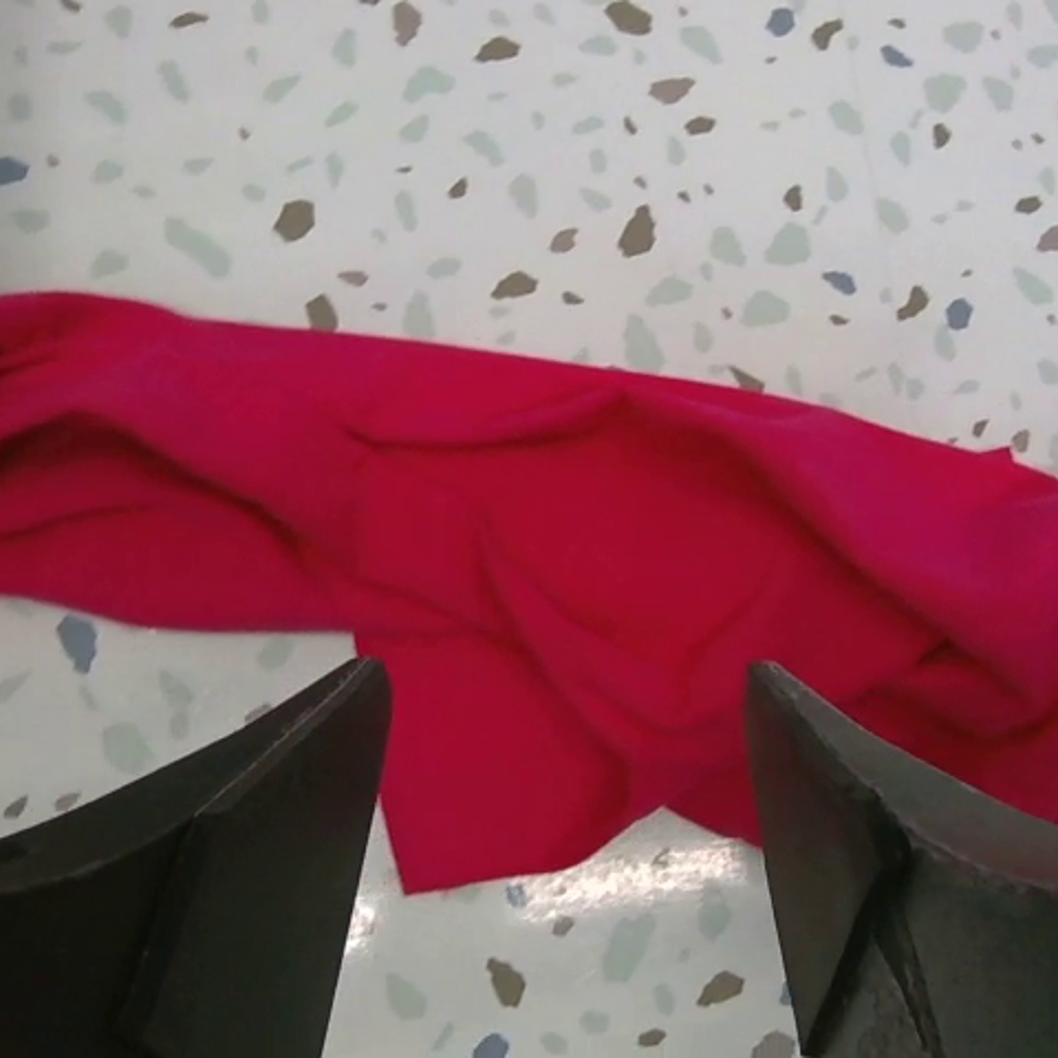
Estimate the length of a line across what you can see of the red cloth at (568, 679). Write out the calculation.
True size: about 19.4 cm
Edge pixels: (542, 869), (612, 372)
Apparent size = sqrt((612 - 542)^2 + (869 - 372)^2) = 502 px
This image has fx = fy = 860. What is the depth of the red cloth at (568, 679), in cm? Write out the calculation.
Distance = focal length * true size / apparent size = 860 * 19.4 / 502 = 33.2 cm
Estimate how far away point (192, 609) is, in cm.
31.5
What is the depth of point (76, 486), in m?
0.305
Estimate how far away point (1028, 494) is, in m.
0.360
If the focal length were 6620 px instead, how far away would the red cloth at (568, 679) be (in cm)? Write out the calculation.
Distance = focal length * true size / apparent size = 6620 * 19.4 / 502 = 255.8 cm
